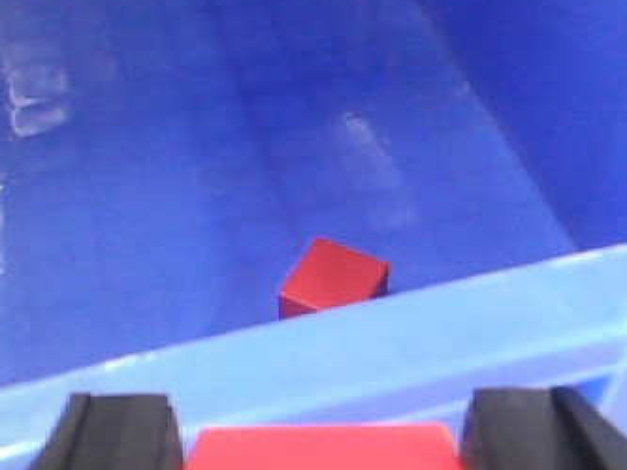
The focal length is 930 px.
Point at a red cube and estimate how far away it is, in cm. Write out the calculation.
Location: (336, 277)
Opposite edges: (284, 282), (381, 259)
Apparent size = sqrt((381 - 284)**2 + (282 - 259)**2) = 100 px
True size ~ 4.1 cm
Distance = focal length * true size / apparent size = 930 * 4.1 / 100 = 38.1 cm
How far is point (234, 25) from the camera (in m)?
0.571
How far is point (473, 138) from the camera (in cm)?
49.0
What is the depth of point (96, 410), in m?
0.106
